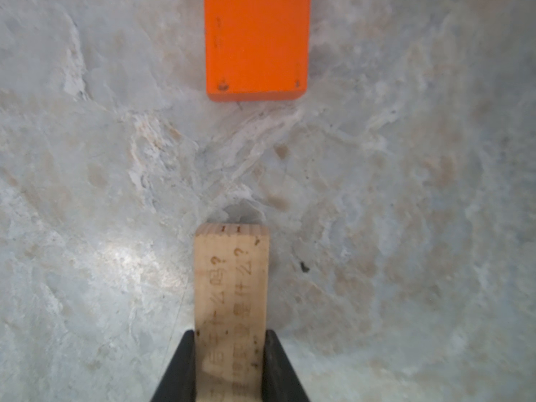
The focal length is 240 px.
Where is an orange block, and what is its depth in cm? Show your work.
Pixel: (255, 21)
Endpoints: (205, 45), (307, 45)
Size in pixels = 307 − 205 = 102 px
True size ≈ 2.9 cm
Distance = focal length × true size ÷ size in pixels = 240 × 2.9 ÷ 102 = 6.8 cm
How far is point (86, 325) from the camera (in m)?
0.11
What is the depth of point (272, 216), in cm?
9.3
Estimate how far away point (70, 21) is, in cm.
8.5
